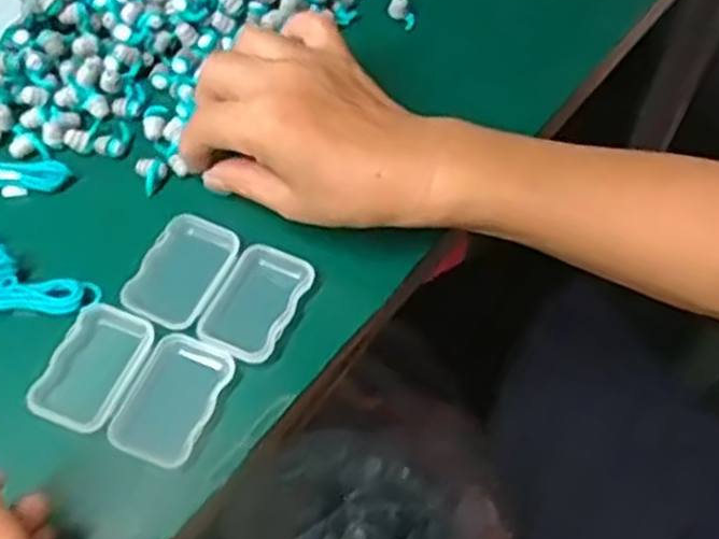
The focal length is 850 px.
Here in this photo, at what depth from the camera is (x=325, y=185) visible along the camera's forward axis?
37.3cm

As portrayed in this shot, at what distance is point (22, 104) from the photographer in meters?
0.453

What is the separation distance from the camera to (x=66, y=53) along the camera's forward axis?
0.463 meters

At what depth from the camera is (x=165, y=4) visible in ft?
1.522

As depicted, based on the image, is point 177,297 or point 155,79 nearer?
point 177,297

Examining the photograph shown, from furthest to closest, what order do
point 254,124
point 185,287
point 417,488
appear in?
point 417,488
point 185,287
point 254,124

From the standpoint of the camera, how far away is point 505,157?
0.374m

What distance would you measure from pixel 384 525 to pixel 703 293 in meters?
0.608

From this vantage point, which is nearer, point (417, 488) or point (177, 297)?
point (177, 297)

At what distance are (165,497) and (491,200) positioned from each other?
19.0 cm

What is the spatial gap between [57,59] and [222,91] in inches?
4.85

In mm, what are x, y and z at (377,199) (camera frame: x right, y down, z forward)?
(8, -31, 373)

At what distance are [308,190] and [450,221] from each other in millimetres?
64

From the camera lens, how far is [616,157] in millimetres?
376

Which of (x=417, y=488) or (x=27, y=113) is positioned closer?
(x=27, y=113)

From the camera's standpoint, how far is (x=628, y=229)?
0.371m

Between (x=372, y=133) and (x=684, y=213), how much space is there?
0.459 ft

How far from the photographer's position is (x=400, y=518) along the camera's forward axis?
0.909 m

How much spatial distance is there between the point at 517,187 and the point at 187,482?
0.190 m

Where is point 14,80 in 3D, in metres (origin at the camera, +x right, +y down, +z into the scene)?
(-0.180, -0.099, 0.450)

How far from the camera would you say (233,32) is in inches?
18.58

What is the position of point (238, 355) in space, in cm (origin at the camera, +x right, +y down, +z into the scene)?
(-5.4, 3.8, 38.0)

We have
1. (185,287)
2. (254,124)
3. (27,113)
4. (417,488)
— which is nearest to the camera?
(254,124)
